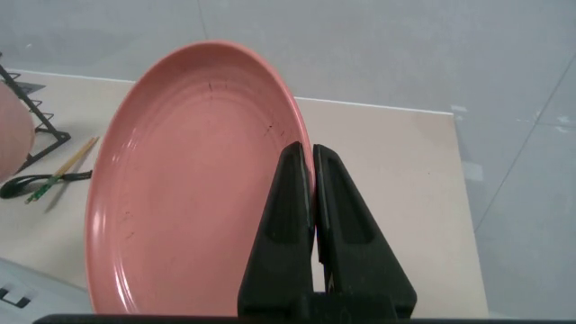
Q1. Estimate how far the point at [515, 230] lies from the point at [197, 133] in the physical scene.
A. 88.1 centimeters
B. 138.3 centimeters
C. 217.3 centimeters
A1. A

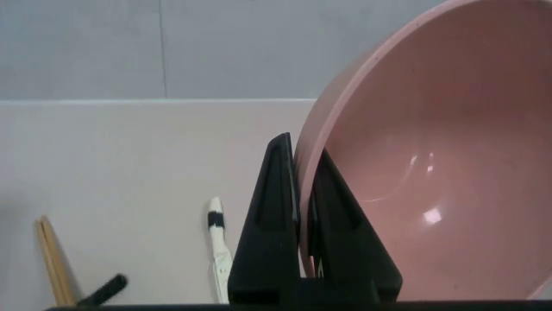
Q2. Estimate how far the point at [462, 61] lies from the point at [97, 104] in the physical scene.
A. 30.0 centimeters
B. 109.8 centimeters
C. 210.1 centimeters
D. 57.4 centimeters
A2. D

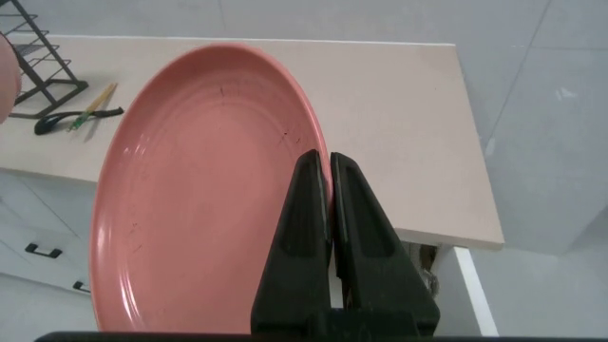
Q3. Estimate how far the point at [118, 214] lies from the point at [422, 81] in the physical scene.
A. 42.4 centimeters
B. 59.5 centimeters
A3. B

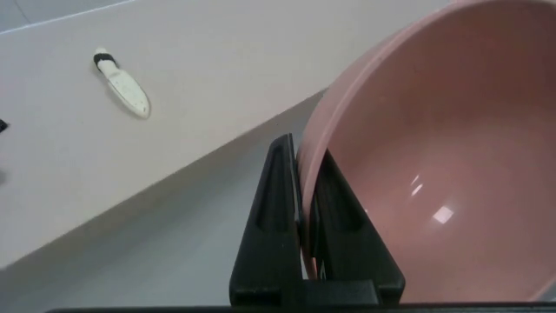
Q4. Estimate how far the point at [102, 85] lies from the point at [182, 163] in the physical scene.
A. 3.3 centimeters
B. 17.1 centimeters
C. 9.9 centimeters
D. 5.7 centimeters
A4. B

